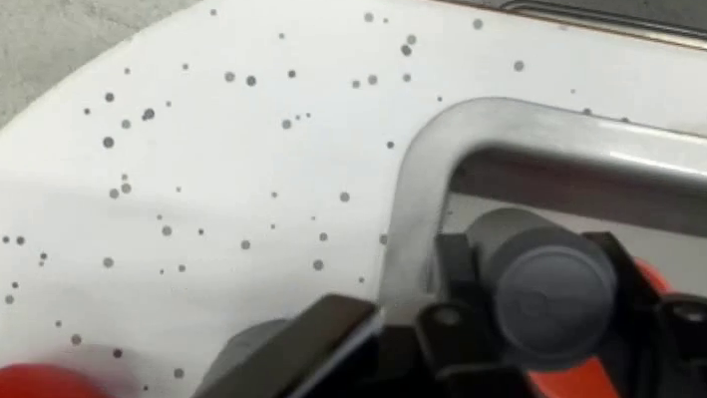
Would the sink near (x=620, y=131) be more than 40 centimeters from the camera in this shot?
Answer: No.
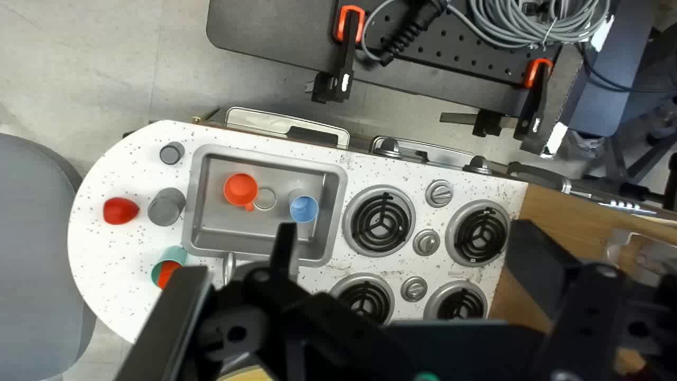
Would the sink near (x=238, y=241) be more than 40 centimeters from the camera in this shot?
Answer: Yes.
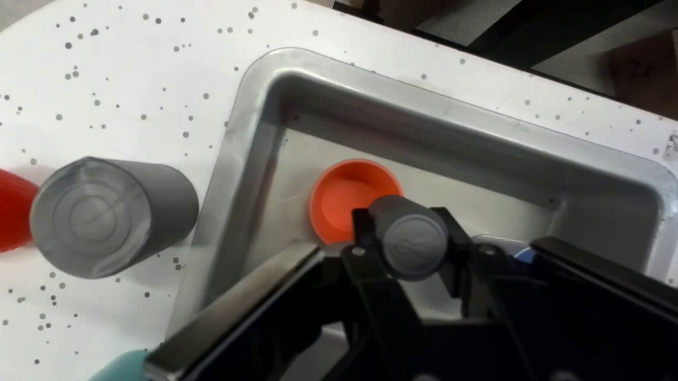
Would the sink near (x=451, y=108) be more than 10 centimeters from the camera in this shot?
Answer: Yes.
